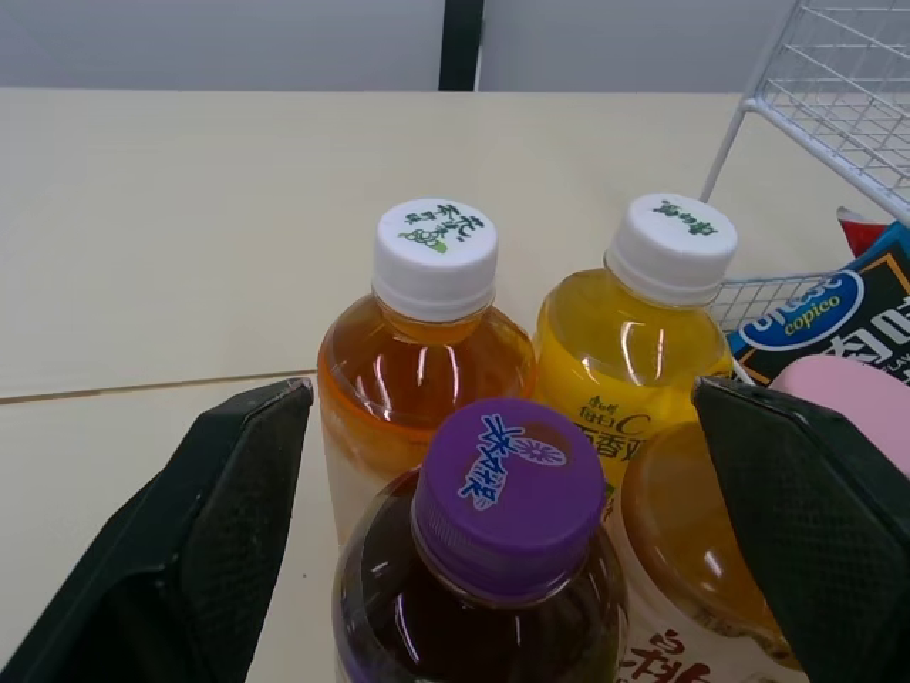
How far from the purple cap at (509, 498) is the white cap at (671, 249)?
(a) 49 mm (b) 140 mm (c) 83 mm
c
How far should the jaws open to grab the white cap at (671, 249)?
29 mm
I'm wondering whether the purple cap at (509, 498) is less wide than 10 mm.
(a) No (b) Yes
a
Which one is closer up, the purple cap at (509, 498) or the white cap at (671, 249)?
(a) the purple cap (b) the white cap
a
